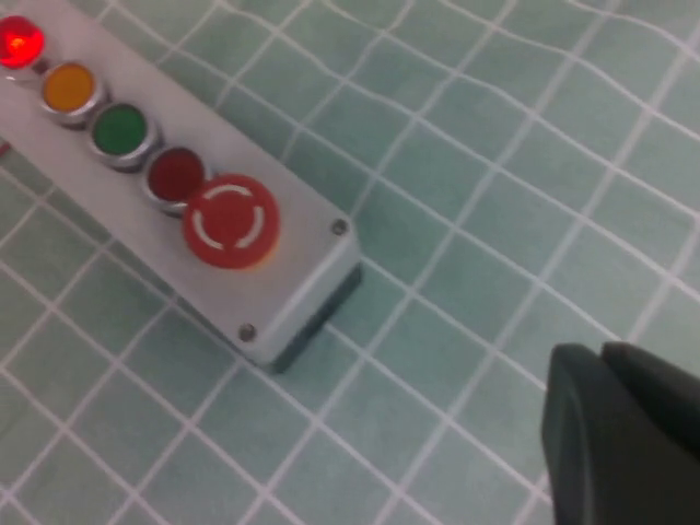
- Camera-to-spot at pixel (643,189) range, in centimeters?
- approximately 33.2 cm
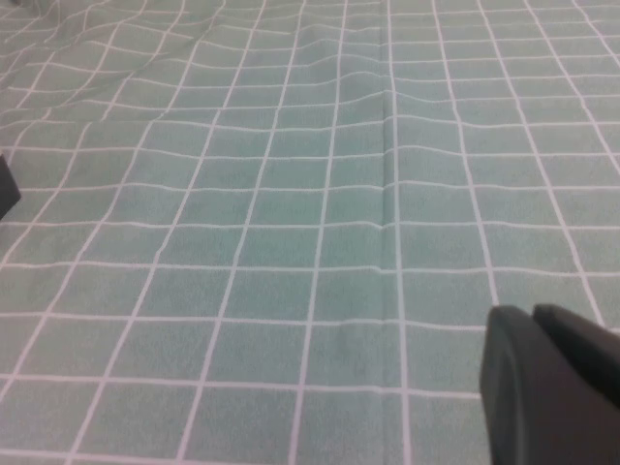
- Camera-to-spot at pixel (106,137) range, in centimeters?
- approximately 43.9 cm
